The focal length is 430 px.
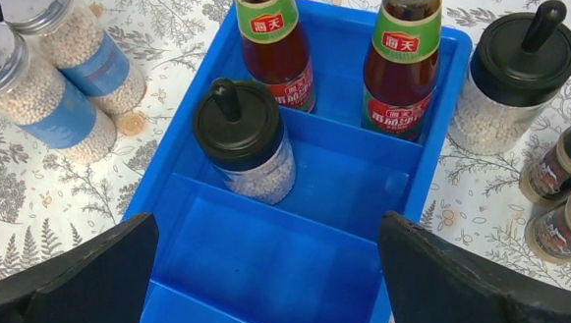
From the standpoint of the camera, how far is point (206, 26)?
1.561 ft

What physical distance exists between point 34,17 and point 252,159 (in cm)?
19.9

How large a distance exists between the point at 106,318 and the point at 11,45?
283 mm

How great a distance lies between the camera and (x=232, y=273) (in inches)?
14.24

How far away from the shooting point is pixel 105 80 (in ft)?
1.29

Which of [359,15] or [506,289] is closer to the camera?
[506,289]

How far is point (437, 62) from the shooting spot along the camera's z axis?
28.5 centimetres

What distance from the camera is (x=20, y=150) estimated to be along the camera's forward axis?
17.67 inches

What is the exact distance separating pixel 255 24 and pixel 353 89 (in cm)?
16.2

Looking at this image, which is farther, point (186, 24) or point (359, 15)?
point (186, 24)

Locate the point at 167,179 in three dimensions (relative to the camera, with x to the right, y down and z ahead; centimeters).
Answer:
(-9.3, 1.4, 33.2)

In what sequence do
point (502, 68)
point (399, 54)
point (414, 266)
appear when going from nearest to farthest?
1. point (414, 266)
2. point (399, 54)
3. point (502, 68)

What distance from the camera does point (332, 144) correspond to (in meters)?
0.38

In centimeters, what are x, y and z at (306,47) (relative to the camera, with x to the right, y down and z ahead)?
(1.5, -8.5, 32.0)

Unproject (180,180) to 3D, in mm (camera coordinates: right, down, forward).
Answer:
(-87, 15, 346)

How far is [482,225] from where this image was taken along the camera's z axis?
35.4 cm

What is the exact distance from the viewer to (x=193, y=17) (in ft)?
1.59

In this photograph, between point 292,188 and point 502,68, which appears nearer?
point 502,68

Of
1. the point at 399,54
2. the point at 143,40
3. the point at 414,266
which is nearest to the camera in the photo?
the point at 414,266

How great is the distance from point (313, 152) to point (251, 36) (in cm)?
13.9

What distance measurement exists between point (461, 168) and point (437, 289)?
302 millimetres

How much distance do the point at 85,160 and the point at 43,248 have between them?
0.09 m

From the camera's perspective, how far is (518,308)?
68mm
